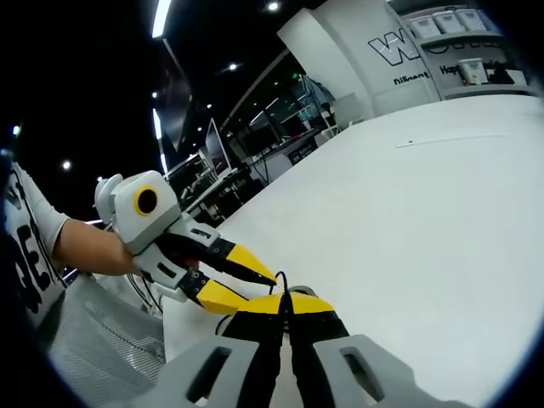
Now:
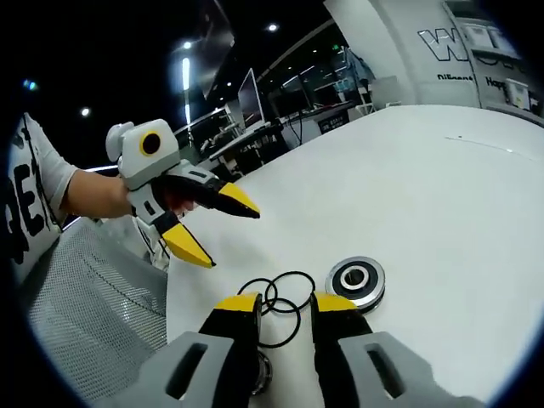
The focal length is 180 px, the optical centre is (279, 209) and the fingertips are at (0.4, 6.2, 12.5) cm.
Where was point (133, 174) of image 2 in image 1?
[133, 238]
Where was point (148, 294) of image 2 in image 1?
[152, 341]
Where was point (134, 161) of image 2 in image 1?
[132, 223]
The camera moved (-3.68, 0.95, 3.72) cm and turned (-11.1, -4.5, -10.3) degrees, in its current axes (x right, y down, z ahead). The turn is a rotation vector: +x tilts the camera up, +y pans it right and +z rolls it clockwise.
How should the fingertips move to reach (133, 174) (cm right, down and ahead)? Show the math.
Same point in image 1: (133, 238)
Lens distortion: too large to triangulate
Depth ≈ 14.0 cm
Right of the camera ≈ -15.5 cm
Down from the camera ≈ -3.7 cm
From the fingertips = (right, down, depth) − fingertips = (-15.5, -3.7, 14.0) − (0.4, 6.2, 12.5) = (-15.9, -9.9, 1.5) cm
Would closing now pinch that exact spot? no
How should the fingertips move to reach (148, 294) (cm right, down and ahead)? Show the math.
Same point in image 1: (152, 341)
Lens distortion: too large to triangulate
Depth ≈ 18.7 cm
Right of the camera ≈ -19.1 cm
Down from the camera ≈ 12.4 cm
From the fingertips = (right, down, depth) − fingertips = (-19.1, 12.4, 18.7) − (0.4, 6.2, 12.5) = (-19.5, 6.2, 6.2) cm
Would closing now pinch that exact spot? no
